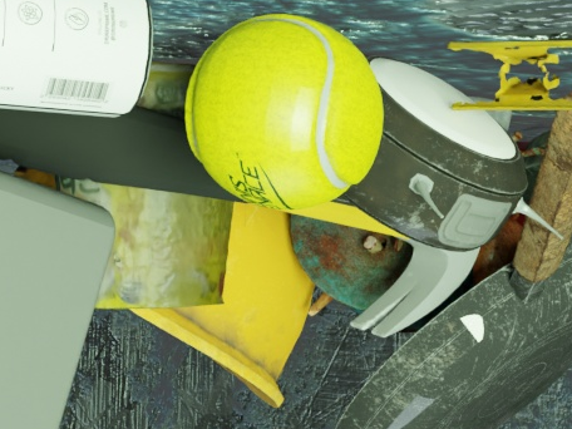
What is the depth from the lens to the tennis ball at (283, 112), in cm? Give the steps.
Opposite edges: (184, 112), (384, 113)
Real span across the line of sight ≈ 6.8 cm
Span in pixels = √((384 − 184)² + (113 − 112)²) = 200 px
Focal length ≈ 1150 px
Depth = focal length × real span / span in pixels = 1150 × 6.8 / 200 = 39.1 cm
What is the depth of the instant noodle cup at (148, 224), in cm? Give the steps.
Opposite edges: (151, 70), (221, 300)
Real span across the line of sight ≈ 11.1 cm
Span in pixels = √((221 − 151)² + (300 − 70)²) = 240 px
Depth = focal length × real span / span in pixels = 1150 × 11.1 / 240 = 53.2 cm
